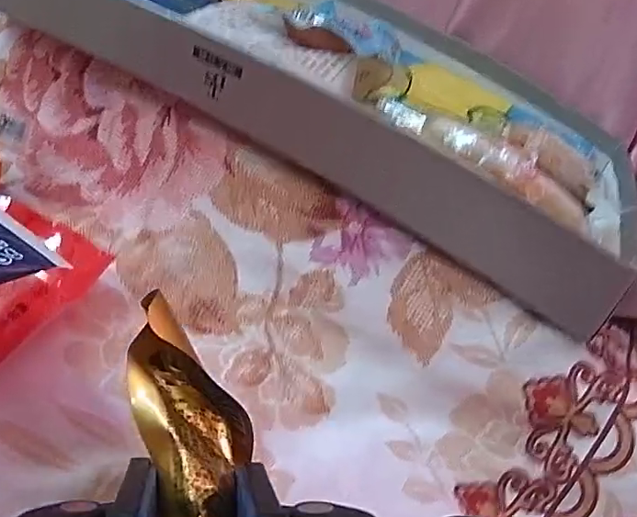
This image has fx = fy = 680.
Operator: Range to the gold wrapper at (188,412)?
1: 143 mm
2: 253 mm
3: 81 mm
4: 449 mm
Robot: 1
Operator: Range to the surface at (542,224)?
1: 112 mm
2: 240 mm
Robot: 2
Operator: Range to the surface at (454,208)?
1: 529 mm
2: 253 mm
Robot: 2
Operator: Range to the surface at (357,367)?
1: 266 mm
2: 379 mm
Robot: 1
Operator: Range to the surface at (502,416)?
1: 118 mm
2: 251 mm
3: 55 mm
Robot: 2
